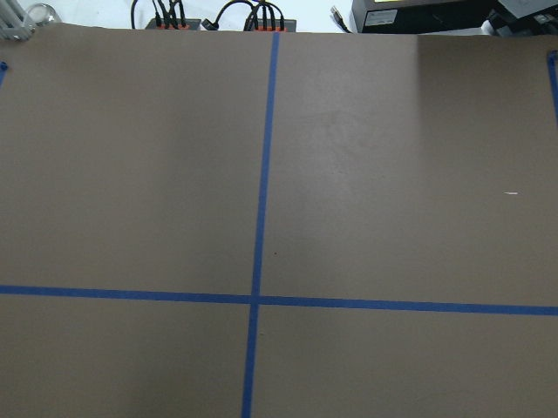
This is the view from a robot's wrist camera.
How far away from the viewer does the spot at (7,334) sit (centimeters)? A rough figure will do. Looking through the camera, the spot at (7,334) is about 47 cm away.
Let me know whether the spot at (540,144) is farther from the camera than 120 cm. No.
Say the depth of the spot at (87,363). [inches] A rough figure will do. Relative to the camera, the spot at (87,363) sits at a depth of 18 in.
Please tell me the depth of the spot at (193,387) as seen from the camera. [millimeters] The camera is separated from the spot at (193,387) by 443 mm.
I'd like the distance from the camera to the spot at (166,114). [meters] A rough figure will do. Seen from the camera, the spot at (166,114) lies at a depth of 0.56 m.
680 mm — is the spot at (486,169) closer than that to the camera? Yes.
